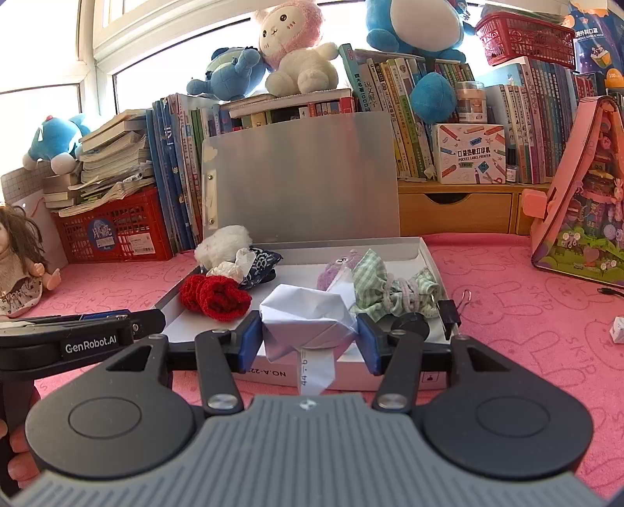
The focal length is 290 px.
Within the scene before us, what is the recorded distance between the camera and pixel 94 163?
1.522 feet

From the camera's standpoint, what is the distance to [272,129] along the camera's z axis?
0.43 m

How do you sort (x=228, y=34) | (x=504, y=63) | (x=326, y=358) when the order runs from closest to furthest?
(x=326, y=358) → (x=504, y=63) → (x=228, y=34)

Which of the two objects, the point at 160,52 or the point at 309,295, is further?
the point at 160,52

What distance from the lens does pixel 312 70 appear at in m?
0.41

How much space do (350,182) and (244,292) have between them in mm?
219

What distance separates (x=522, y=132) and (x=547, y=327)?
0.33 m

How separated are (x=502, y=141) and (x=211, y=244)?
0.46 meters

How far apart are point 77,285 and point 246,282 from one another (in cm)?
39.7

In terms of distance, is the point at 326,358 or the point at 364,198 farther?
the point at 364,198

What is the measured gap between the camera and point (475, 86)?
0.36 metres

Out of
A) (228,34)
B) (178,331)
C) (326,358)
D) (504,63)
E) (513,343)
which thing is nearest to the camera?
(326,358)

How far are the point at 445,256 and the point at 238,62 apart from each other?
46.7 cm

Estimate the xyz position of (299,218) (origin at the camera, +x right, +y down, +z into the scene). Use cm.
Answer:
(-1.5, -4.7, 44.1)

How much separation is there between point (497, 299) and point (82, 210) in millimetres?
646

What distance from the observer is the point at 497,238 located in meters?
0.39

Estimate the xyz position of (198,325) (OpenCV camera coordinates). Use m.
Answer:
(-0.123, 0.086, 0.298)

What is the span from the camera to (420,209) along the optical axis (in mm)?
425

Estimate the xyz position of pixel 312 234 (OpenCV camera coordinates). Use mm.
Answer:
(4, -21, 440)

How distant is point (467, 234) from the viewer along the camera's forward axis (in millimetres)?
404

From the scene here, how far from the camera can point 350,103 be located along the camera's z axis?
1.294 feet

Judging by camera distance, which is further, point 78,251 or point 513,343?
point 78,251

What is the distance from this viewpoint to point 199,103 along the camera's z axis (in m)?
0.45
